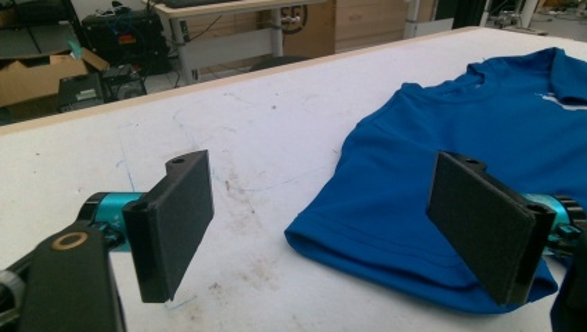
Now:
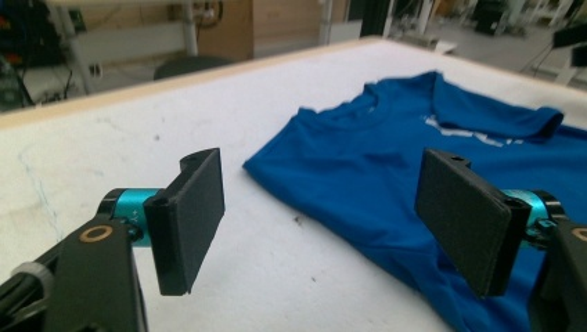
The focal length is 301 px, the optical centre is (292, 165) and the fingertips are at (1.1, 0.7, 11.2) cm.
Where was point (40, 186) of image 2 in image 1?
[192, 137]
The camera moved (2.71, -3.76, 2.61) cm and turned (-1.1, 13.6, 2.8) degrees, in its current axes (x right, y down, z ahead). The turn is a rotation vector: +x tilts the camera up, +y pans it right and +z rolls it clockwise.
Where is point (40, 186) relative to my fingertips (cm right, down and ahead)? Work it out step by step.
Same point in image 1: (192, 137)
Lens distortion: small
With the camera's turn undone = (192, 137) rotated by (1.1, -13.6, -2.8) degrees = (102, 135)
Shift in x = 102 - 40 = 62 px
Pixels from centre = 102 - 292 = -190 px
Depth = (focal length × move right - pixels from centre × move ahead) / shift = (301 × 2.71 - (-190) × 2.61) / 62 = (815.71 - (-495.9)) / 62 = 1311.61 / 62 = 21.2 cm
Right of the camera ≈ -18.0 cm
Down from the camera ≈ 1.5 cm
Offset = (right, down, depth) - fingertips = (-18.0, 1.5, 21.2) - (1.1, 0.7, 11.2) = (-19.1, 0.8, 10.0) cm
Between the fingers? no
